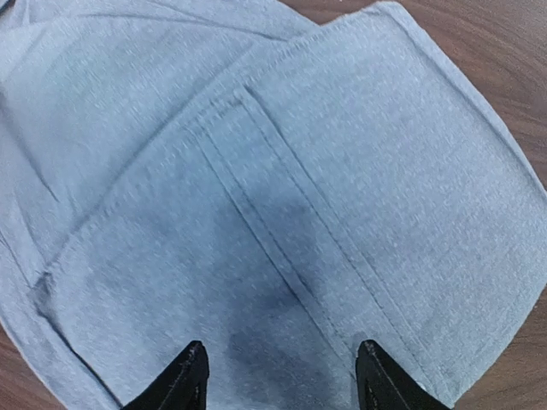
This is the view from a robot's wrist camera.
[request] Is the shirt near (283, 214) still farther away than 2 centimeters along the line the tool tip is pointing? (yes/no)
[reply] Yes.
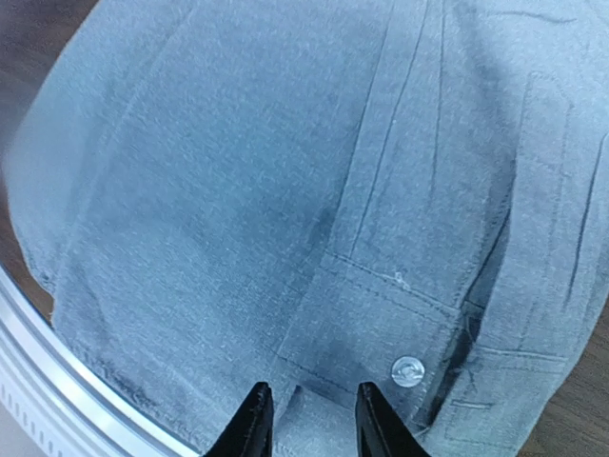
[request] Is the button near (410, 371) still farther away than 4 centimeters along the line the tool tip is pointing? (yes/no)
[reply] No.
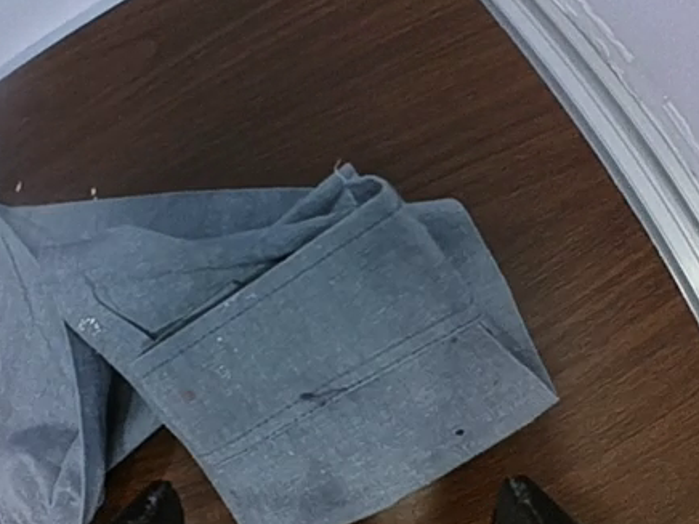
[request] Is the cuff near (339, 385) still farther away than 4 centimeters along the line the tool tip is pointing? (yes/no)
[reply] Yes.
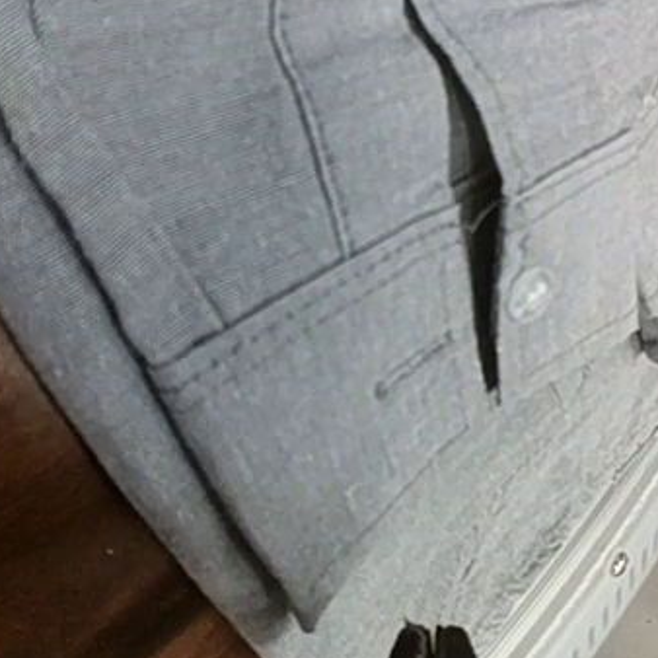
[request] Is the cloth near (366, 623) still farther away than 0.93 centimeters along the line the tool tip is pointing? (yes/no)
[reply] Yes.
